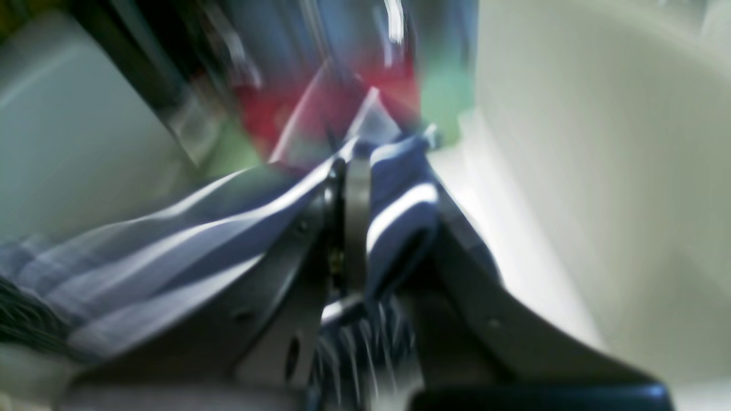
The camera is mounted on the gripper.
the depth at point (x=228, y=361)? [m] 0.047 m
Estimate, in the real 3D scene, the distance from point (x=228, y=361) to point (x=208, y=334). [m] 0.008 m
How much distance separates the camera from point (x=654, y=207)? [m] 0.286 m
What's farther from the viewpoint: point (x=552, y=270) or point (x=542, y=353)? point (x=552, y=270)
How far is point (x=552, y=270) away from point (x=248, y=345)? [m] 0.517 m
